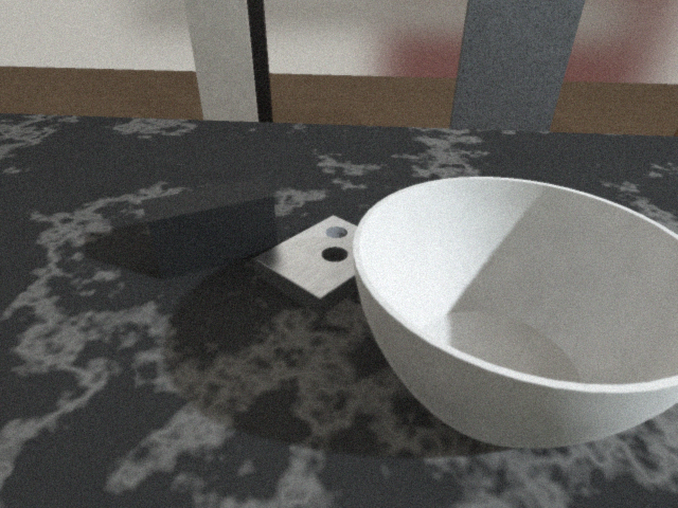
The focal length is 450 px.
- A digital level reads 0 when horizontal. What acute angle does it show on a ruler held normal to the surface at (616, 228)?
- around 8 degrees
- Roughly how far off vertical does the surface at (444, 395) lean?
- around 17 degrees
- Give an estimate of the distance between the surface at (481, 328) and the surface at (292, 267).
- around 5.1 in
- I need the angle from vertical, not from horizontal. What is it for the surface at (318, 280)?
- around 90 degrees
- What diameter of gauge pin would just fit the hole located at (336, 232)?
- around 0.7 in
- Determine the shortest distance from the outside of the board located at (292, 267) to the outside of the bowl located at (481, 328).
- around 1.7 in
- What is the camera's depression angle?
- around 35 degrees
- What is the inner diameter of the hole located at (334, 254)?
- around 0.8 in
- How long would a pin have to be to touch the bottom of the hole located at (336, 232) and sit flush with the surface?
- around 0.2 in
